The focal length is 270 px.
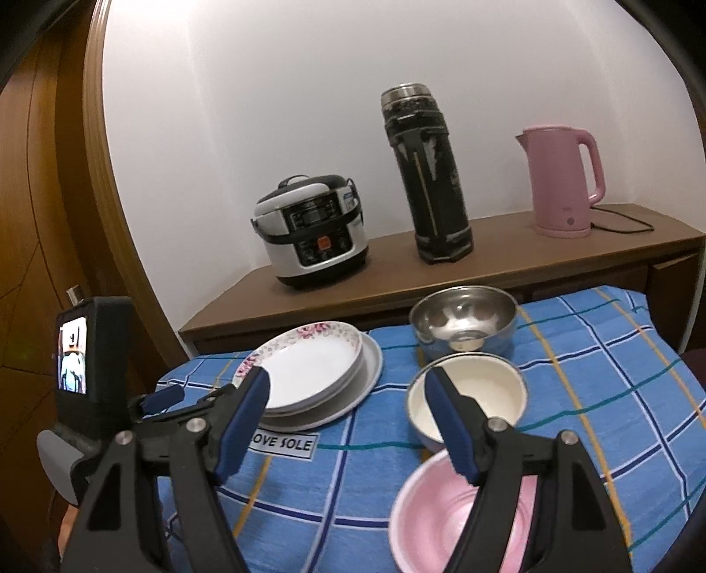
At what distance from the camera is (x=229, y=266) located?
2.554ft

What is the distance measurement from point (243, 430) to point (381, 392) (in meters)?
0.229

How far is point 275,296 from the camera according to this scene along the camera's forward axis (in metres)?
0.557

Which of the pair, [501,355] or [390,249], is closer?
[501,355]

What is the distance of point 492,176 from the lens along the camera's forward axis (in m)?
0.624

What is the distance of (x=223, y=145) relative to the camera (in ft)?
2.369

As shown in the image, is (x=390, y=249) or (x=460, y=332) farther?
(x=390, y=249)

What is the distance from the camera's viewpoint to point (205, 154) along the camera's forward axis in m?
0.685

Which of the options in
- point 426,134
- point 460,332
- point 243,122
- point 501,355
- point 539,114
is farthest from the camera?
point 243,122

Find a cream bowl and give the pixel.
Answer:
[477,392]

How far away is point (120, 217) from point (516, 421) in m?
0.703

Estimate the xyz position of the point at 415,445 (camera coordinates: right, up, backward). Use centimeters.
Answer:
(6.5, -13.1, -21.3)

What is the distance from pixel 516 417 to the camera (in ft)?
0.520

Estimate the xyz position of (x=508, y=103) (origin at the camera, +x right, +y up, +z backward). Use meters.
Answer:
(0.470, 0.566, -0.507)

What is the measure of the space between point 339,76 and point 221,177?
1.627ft

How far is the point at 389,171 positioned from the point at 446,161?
0.318 metres

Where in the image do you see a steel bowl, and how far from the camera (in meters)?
(463, 321), 0.311 meters

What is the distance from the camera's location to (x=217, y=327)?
0.515m

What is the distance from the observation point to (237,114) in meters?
0.669

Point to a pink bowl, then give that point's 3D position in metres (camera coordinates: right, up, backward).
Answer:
[446,519], at (0.075, -0.160, -0.139)
